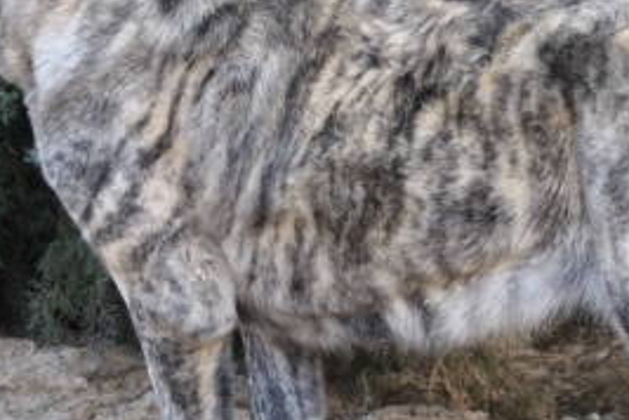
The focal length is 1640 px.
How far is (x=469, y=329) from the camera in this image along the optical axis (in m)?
4.14

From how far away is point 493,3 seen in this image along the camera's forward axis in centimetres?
408

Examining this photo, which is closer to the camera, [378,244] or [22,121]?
[378,244]

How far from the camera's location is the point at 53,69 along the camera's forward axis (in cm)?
447

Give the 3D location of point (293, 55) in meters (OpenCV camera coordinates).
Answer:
(-0.06, -0.41, 4.31)

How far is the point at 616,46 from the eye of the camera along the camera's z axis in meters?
3.78

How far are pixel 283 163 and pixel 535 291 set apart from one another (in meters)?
0.74

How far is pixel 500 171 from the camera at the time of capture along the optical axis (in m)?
3.94

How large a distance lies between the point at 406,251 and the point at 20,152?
2690 millimetres

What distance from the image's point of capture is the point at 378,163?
13.5ft

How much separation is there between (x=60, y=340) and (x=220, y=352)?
2.00 m

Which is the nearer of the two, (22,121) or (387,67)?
(387,67)

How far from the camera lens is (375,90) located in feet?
13.6

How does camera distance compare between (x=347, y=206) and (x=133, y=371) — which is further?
(x=133, y=371)

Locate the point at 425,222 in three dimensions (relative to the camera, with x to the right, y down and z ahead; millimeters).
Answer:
(275, 32, 4068)

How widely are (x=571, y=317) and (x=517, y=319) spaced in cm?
14

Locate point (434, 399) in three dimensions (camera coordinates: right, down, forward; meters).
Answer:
(0.44, 0.69, 5.94)

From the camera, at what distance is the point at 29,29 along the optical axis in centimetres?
456

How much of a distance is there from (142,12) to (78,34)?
19cm

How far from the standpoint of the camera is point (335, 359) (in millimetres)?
5889

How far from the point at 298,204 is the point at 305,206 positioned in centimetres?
2
